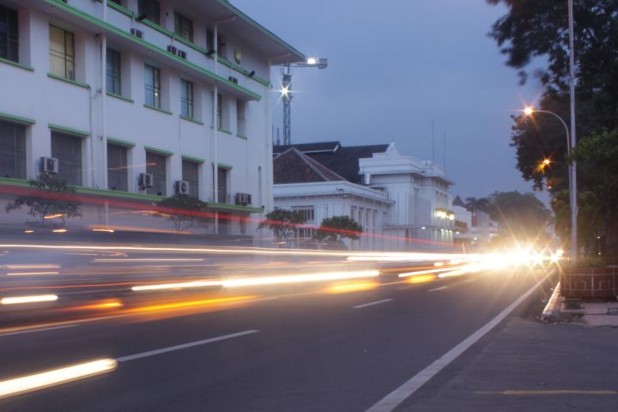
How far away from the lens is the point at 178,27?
108 ft

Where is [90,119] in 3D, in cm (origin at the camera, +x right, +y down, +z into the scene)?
(-803, -317, 2662)

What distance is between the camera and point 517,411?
247 inches

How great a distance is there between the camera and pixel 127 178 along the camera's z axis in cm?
2869

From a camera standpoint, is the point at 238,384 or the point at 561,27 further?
the point at 561,27

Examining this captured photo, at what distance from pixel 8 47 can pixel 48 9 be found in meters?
1.83

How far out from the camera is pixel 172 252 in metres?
15.4

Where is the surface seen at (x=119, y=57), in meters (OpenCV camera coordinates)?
(-7.54, -5.90, 28.86)

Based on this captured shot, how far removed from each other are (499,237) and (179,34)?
49127mm

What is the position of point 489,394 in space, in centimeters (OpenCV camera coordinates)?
(174, 181, 697)

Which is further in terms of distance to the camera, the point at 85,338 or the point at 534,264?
the point at 534,264

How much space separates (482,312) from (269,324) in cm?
503

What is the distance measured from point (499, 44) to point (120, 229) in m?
12.8

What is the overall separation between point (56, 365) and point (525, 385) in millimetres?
5129

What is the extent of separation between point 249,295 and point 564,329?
895cm

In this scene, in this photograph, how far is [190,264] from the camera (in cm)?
1606

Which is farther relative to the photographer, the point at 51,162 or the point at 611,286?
the point at 51,162

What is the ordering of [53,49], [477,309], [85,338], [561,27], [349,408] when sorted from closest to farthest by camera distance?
[349,408] < [85,338] < [477,309] < [561,27] < [53,49]

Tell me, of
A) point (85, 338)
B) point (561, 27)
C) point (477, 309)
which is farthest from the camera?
point (561, 27)

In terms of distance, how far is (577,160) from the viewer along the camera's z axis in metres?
17.8

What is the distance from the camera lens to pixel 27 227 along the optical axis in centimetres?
1177

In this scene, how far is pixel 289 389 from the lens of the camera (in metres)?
7.20

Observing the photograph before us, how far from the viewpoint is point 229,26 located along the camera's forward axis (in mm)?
35406
